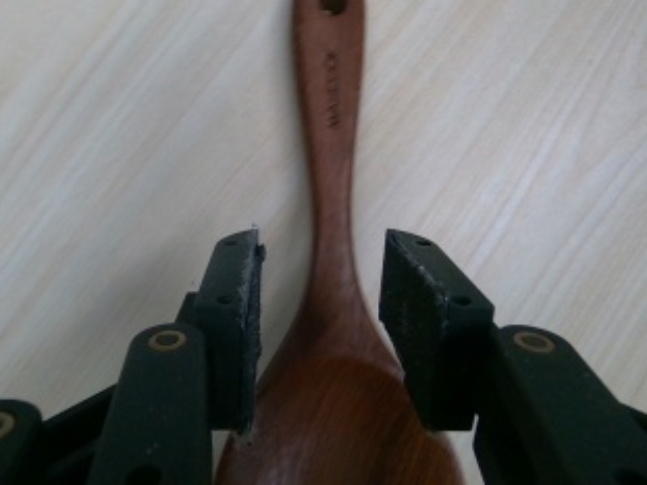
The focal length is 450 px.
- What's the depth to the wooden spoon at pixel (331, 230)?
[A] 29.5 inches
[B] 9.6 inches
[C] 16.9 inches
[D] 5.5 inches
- D
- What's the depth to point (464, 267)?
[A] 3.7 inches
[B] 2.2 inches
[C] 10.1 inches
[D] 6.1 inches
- D
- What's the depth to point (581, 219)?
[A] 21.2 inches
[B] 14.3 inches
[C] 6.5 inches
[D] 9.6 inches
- C
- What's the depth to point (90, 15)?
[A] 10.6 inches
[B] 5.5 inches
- B
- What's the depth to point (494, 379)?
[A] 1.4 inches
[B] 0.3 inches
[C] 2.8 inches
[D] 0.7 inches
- C
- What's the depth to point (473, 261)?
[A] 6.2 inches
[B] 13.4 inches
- A
